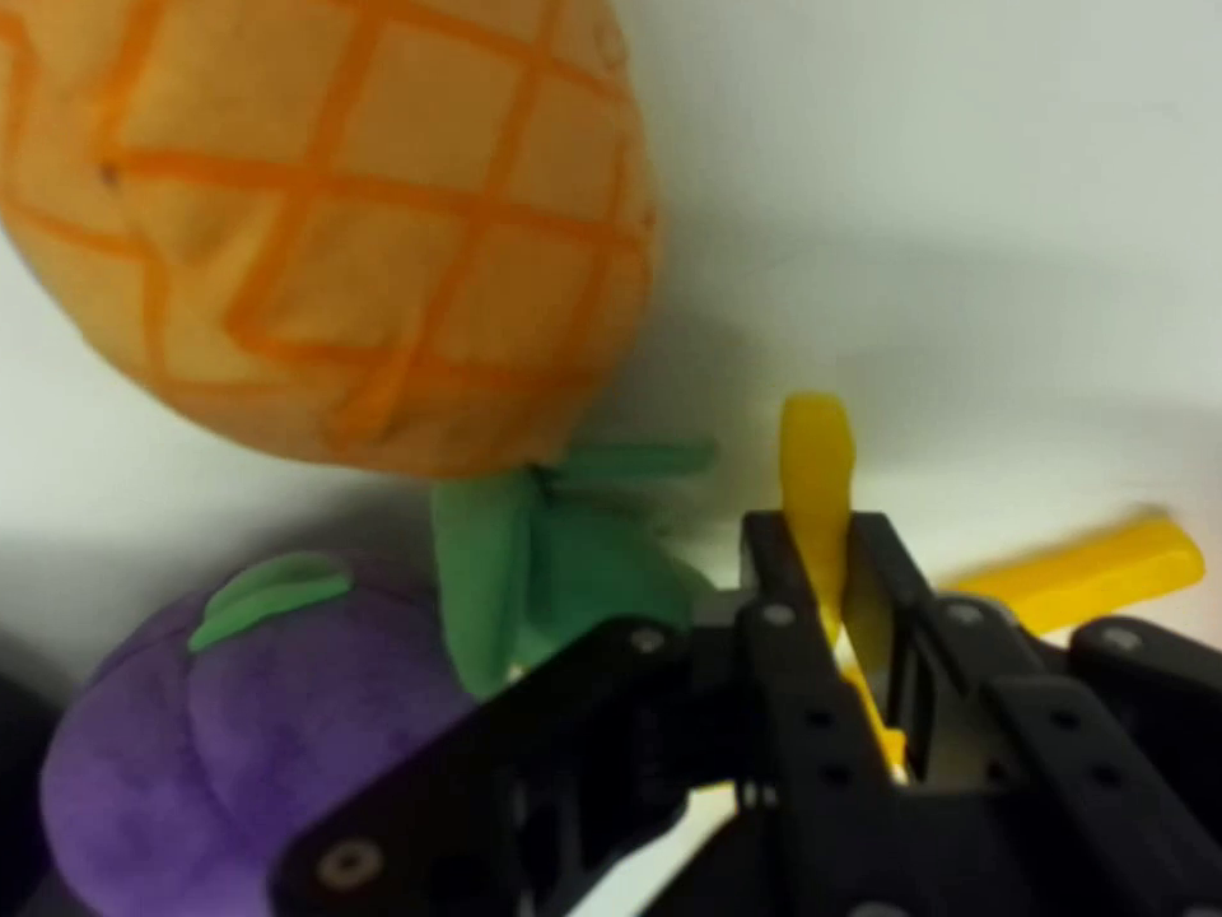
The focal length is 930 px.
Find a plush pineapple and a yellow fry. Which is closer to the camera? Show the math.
Plush pineapple: pixel (326, 217), depth ≈ 10.1 cm
Yellow fry: pixel (816, 452), depth ≈ 16.8 cm
Compare the depths: 10.1 < 16.8
Answer: plush pineapple
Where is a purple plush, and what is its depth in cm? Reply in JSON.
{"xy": [251, 739], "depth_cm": 15.5}
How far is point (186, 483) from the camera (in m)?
0.198
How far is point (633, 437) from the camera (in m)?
0.191
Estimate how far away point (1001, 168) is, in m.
0.170
